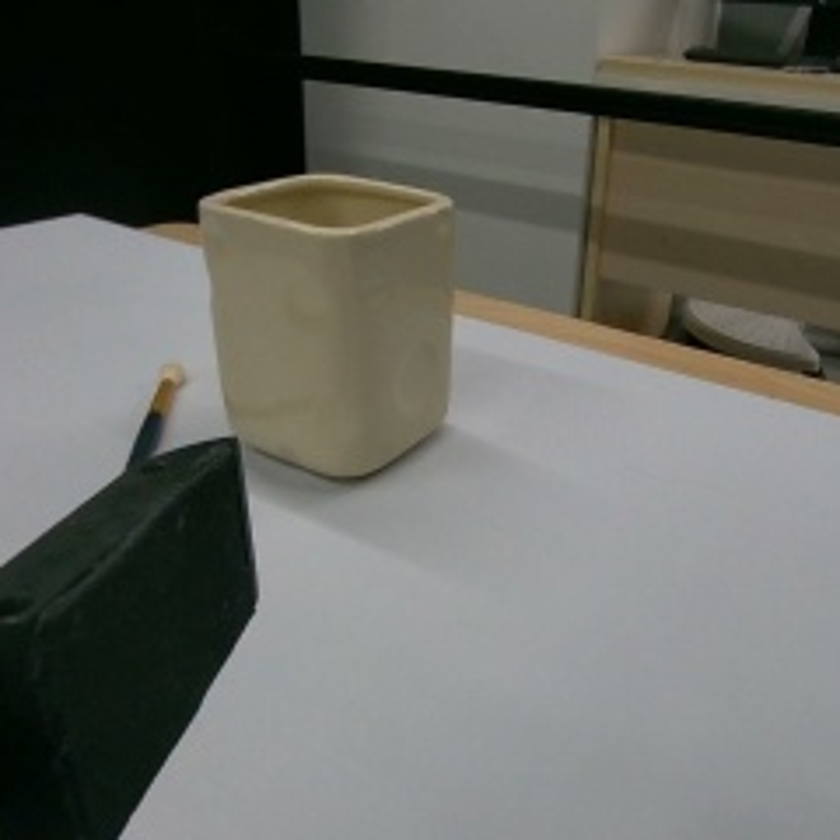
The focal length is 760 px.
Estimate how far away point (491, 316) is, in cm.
56.1
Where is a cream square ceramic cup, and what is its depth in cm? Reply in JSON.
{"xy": [327, 246], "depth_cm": 26.3}
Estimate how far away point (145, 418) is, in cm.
35.5
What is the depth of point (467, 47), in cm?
147.4
